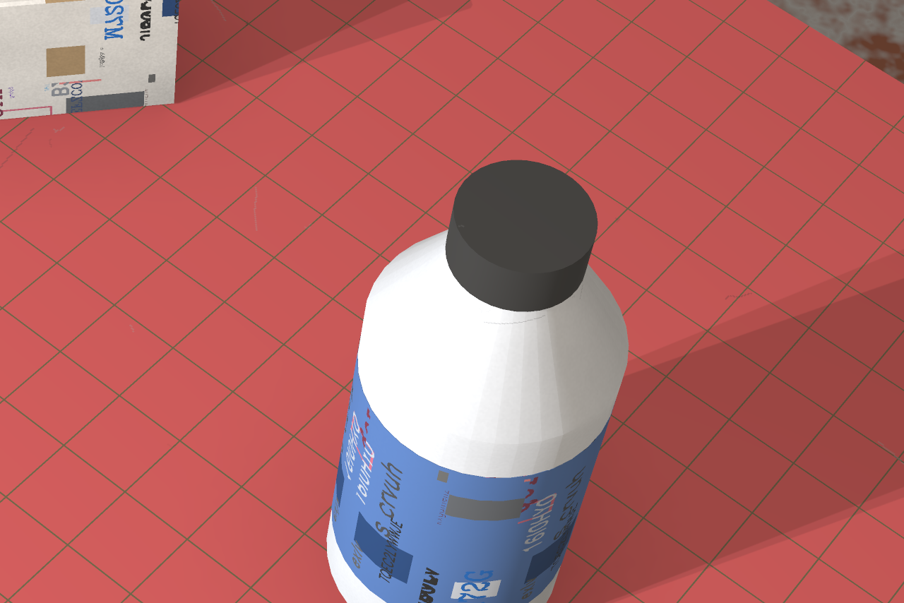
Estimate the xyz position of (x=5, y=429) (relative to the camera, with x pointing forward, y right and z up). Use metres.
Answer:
(0.575, -0.113, -0.032)

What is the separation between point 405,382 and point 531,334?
0.030 m

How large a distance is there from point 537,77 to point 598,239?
0.203 feet

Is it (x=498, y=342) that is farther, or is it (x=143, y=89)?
(x=143, y=89)

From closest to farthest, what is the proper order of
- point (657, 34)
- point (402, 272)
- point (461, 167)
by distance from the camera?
point (402, 272) → point (461, 167) → point (657, 34)

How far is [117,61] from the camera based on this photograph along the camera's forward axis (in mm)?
627

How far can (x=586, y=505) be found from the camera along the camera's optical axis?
584 millimetres

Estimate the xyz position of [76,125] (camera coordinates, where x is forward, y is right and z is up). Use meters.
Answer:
(0.638, -0.106, 0.050)

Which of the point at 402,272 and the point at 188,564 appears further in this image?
the point at 188,564

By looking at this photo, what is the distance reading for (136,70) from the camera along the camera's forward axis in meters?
0.632

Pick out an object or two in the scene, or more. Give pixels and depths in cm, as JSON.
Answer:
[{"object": "bottle", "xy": [478, 399], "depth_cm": 47.6}]

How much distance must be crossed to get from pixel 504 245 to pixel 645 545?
145 millimetres

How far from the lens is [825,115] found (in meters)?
0.679

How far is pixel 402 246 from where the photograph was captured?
627 millimetres

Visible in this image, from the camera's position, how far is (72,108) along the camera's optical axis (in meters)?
0.638

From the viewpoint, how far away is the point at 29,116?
2.088ft

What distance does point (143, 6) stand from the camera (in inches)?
24.11

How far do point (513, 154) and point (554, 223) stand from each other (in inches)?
7.48
